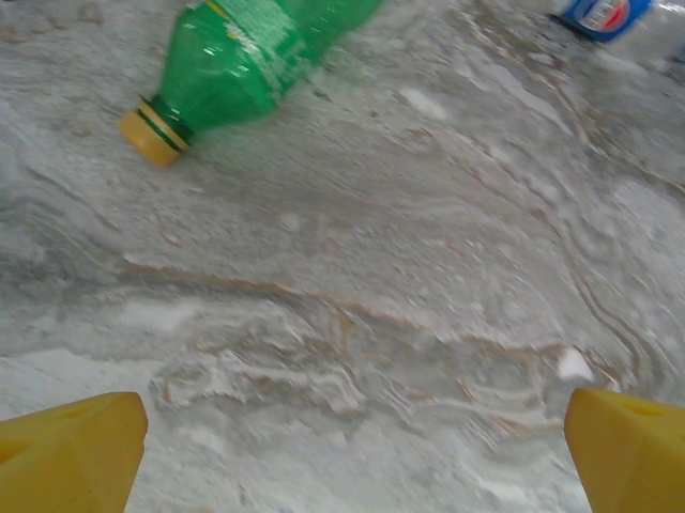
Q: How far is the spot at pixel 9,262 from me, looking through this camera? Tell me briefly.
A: 20.2 cm or so.
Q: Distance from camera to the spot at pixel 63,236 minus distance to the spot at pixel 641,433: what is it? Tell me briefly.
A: About 13.9 cm further away.
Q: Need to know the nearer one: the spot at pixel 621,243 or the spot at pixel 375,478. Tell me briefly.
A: The spot at pixel 375,478, by the look of it.
